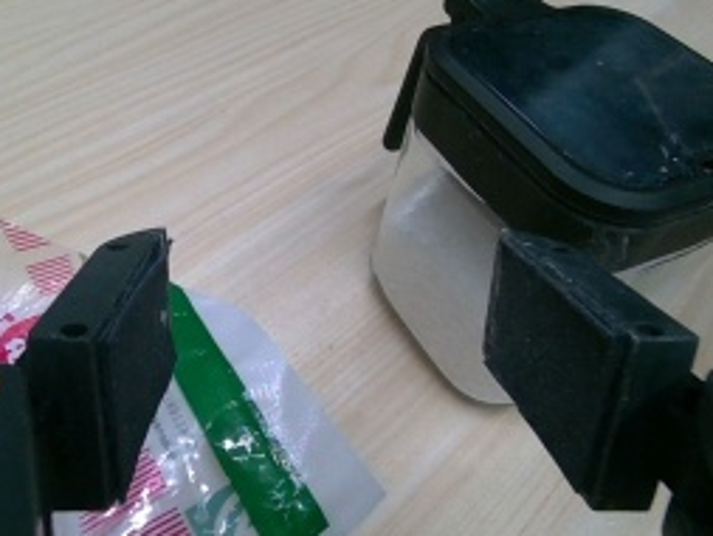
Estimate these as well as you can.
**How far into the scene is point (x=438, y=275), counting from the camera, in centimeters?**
Depth: 17.6 cm.

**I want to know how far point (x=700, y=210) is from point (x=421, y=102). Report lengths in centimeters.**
Approximately 6.7 cm.

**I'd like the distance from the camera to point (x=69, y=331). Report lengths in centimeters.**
Around 7.1 cm.

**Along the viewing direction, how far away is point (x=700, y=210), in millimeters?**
Around 138 mm.

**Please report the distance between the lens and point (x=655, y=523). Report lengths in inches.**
Estimated at 7.0 in.

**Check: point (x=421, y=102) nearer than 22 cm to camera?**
Yes.

